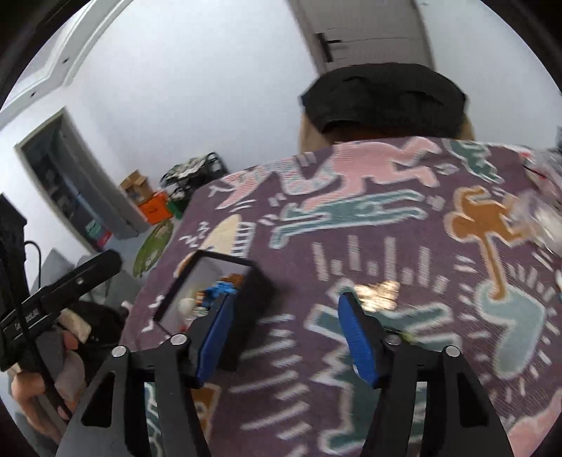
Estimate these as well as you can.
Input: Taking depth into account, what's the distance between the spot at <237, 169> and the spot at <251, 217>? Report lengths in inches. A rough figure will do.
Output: Close to 64 in.
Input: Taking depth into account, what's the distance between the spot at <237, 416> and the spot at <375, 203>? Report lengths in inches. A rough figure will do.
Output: Close to 13 in.
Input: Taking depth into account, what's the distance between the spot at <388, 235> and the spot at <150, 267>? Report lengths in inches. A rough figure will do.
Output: Close to 83 in.
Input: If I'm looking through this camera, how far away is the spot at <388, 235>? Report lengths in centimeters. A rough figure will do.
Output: Estimated at 25 cm.
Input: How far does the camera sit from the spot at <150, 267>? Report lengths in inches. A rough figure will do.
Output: About 70 in from the camera.
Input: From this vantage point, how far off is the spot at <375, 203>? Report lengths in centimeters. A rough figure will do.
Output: Approximately 29 cm.
